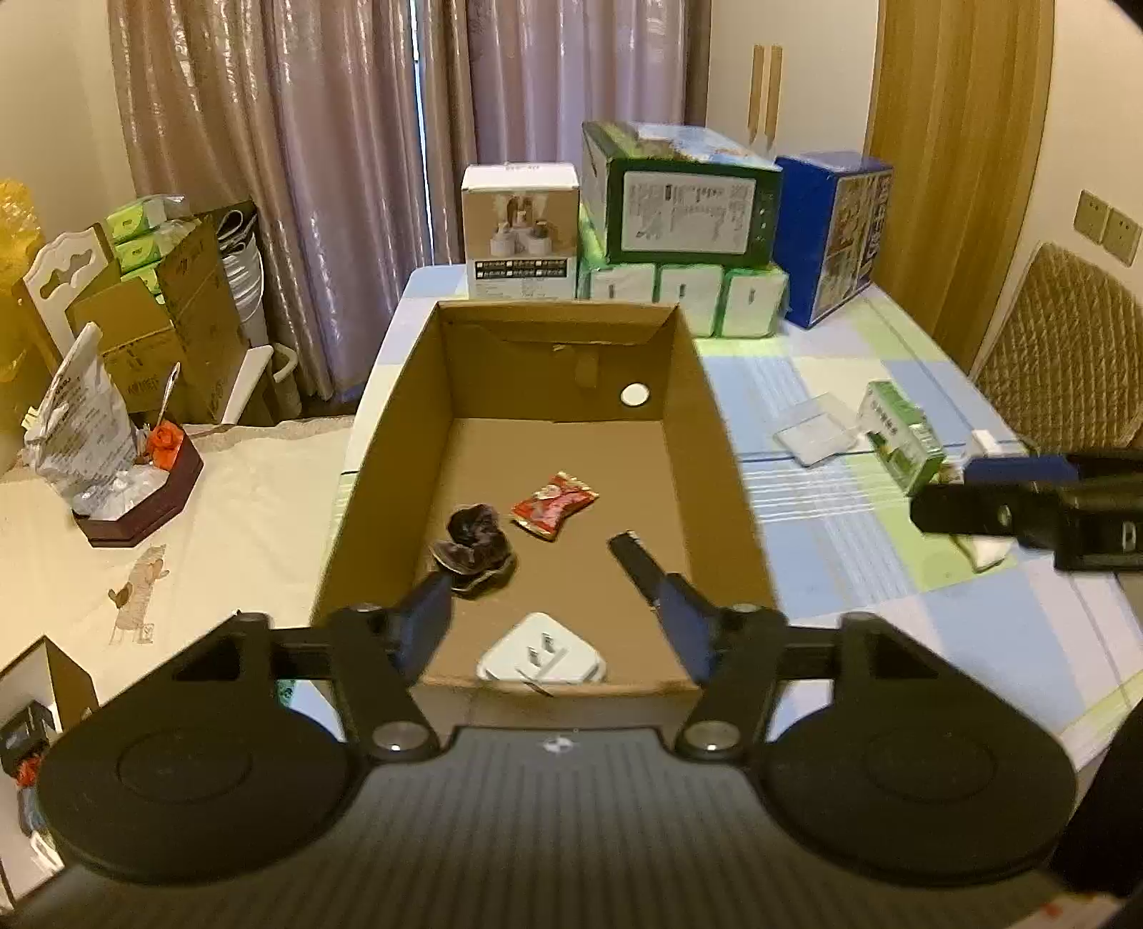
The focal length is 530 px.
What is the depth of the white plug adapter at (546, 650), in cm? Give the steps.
Physical span ≈ 6.7 cm
Edges: (492, 645), (601, 656)
Span in pixels = sqrt((601 - 492)^2 + (656 - 645)^2) = 110 px
Depth = focal length * physical span / span in pixels = 530 * 6.7 / 110 = 32.3 cm
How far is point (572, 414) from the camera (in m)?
0.519
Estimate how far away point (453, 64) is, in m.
1.169
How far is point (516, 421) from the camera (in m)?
0.524
